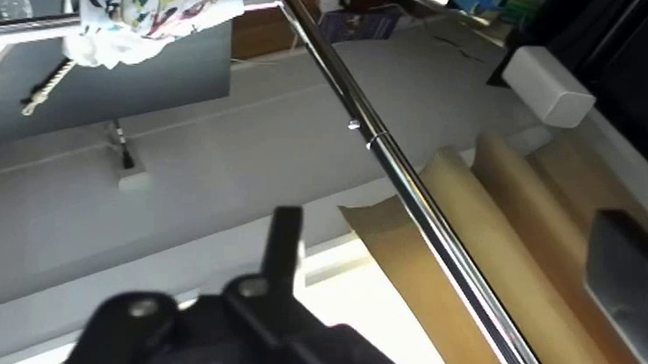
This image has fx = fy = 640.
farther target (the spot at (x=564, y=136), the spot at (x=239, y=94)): spot at (x=239, y=94)
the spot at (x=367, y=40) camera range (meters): 2.08
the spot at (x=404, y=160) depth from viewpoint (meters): 0.59
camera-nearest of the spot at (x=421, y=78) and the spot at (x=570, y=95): spot at (x=570, y=95)
